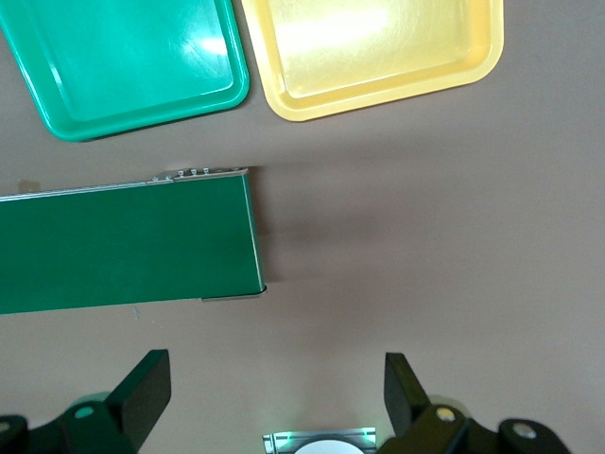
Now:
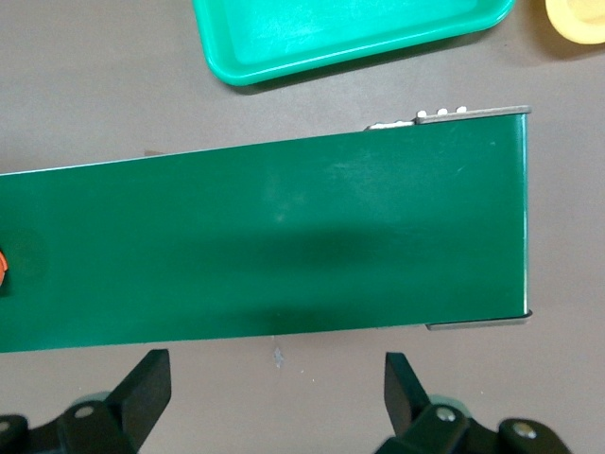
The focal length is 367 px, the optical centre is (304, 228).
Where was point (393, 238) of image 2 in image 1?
[172, 248]
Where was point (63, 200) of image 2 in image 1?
out of view
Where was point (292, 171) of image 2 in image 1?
[103, 209]
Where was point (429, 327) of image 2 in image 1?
[202, 300]
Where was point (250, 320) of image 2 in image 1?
[94, 297]
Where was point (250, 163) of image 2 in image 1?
[75, 204]
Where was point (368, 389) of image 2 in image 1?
[198, 331]
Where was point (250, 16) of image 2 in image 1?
[76, 87]
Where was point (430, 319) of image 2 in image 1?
[202, 294]
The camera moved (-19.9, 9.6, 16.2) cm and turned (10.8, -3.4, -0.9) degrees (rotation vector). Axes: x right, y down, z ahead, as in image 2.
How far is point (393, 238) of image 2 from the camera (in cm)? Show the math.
Match in image 1: (172, 248)
Lens distortion: small
Corrected for the turn = (172, 248) rotated by (-10.8, 3.4, 0.9) degrees = (192, 316)
Parallax in x = 192 - 393 = -201 px
Pixels from centre = 192 - 304 = -112 px
Depth = (focal length * move right - pixels from centre * move ahead) / parallax = (367 * (-19.9) - (-112) * 16.2) / (-201) = (-7303.3 - (-1814.4)) / (-201) = -5488.9 / (-201) = 27.3 cm
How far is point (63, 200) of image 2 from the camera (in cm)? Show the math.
Match in image 1: out of view, so can't triangulate
Estimated depth: about 28.3 cm
